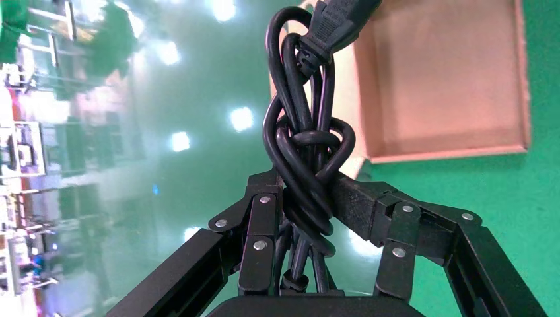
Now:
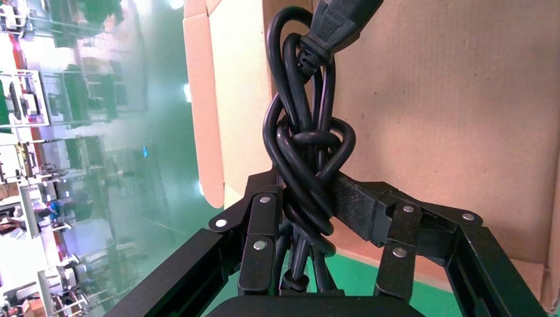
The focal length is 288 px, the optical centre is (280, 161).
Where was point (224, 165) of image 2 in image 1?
hidden
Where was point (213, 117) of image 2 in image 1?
hidden
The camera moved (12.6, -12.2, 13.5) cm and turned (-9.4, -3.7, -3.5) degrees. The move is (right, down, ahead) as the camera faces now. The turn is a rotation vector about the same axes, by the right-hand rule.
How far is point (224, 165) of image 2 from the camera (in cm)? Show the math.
Same point in image 1: hidden, so can't triangulate
Estimated depth ≈ 40.7 cm
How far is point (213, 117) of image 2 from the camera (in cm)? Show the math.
Same point in image 1: hidden, so can't triangulate
Estimated depth ≈ 40.2 cm
